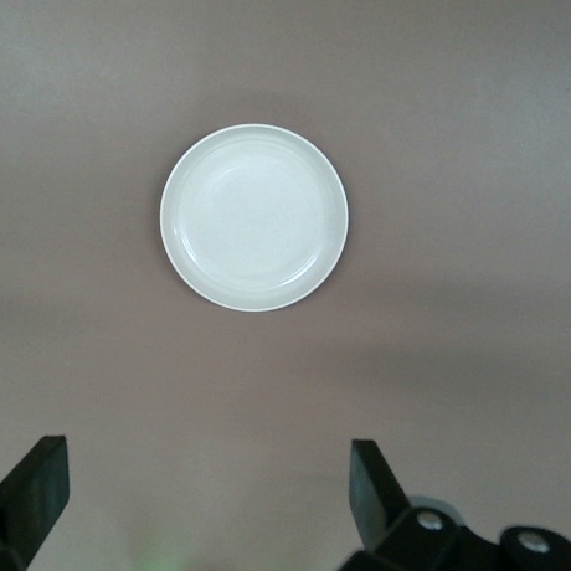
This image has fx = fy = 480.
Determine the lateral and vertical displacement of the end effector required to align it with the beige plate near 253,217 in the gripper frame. Move 2.4 cm right and 8.0 cm up.
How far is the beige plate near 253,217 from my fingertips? Around 38.4 cm to the beige plate near 253,217.
